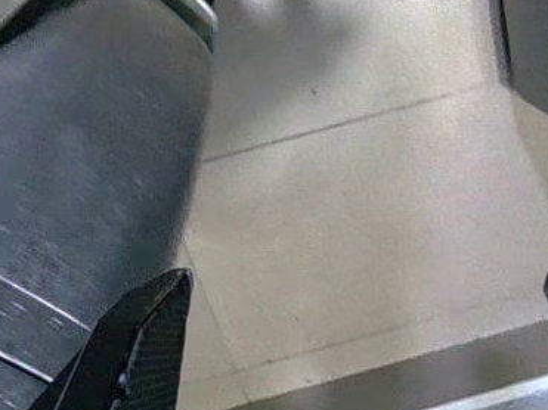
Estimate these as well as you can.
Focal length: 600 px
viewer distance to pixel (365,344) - 778 mm
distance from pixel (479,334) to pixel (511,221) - 165 mm
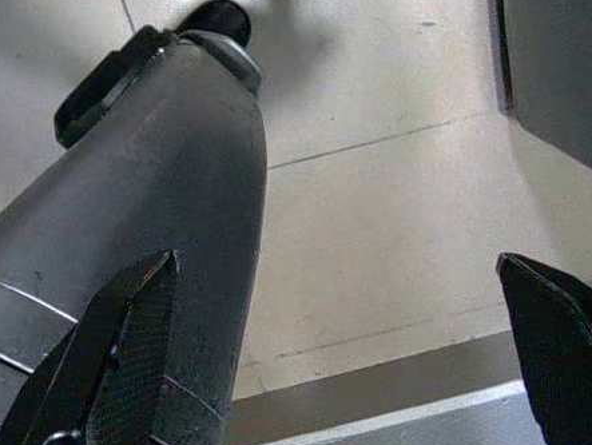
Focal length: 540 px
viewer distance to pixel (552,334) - 94 mm
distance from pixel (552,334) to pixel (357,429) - 720 mm
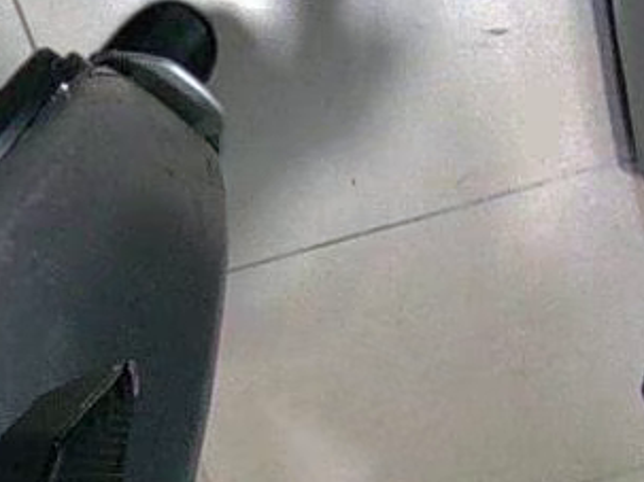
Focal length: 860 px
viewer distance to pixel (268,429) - 733 mm
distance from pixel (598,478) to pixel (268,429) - 297 mm
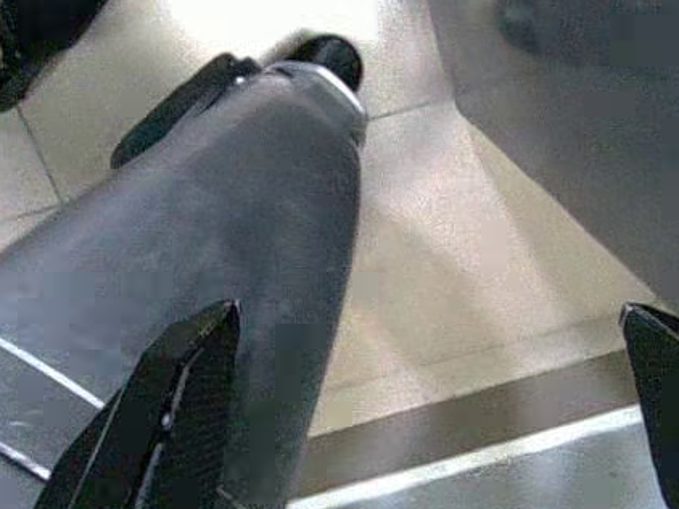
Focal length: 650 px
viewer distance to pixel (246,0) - 578 mm
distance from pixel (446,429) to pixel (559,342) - 161 mm
